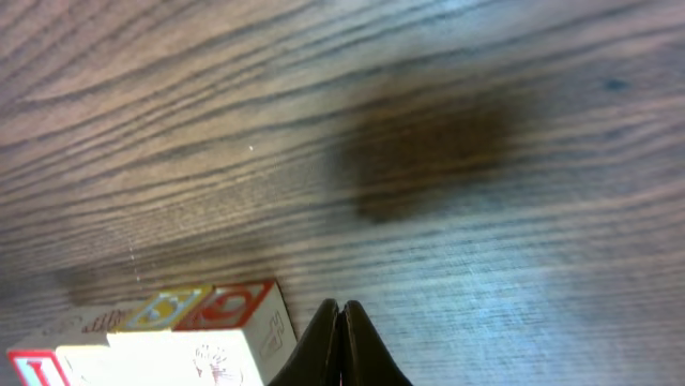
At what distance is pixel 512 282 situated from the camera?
0.372 ft

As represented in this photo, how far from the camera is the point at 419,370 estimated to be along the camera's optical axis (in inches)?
5.24

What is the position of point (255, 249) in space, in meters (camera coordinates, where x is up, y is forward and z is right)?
(-0.022, 0.134, -0.033)

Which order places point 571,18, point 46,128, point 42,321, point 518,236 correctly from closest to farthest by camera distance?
point 571,18
point 518,236
point 46,128
point 42,321

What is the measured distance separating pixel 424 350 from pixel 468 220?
5.5 centimetres

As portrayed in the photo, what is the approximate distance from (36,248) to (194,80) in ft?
0.413

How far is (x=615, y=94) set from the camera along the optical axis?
0.297 feet

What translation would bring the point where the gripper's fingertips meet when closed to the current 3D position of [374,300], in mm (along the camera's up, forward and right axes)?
(-5, 34, 13)

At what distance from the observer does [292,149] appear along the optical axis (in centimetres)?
11.8

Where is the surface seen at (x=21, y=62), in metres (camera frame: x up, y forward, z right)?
(0.050, 0.135, -0.124)

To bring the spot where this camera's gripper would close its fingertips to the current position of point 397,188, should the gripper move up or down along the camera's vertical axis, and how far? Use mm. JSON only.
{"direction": "up", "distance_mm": 36}

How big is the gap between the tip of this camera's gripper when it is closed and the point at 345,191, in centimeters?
4.2

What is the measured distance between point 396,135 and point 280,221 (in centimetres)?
5.2

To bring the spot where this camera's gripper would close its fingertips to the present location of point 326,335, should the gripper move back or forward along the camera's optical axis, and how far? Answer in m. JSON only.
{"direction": "back", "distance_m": 0.023}

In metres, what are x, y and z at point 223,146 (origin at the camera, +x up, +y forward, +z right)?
(0.016, 0.124, -0.041)

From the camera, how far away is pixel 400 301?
0.412 feet

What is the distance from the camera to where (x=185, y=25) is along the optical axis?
11.4cm

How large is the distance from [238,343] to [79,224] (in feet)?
0.330

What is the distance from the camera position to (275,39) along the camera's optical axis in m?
0.108

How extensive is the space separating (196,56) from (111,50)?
35 mm

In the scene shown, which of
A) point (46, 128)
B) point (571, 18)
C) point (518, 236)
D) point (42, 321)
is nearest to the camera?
point (571, 18)

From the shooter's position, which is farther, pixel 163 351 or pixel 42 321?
pixel 42 321

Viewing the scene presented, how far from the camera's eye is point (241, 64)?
0.371ft

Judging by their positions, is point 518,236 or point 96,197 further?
point 96,197

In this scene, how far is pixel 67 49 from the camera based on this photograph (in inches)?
5.02

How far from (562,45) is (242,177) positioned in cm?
10.5

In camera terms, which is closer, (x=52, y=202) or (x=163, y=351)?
(x=163, y=351)
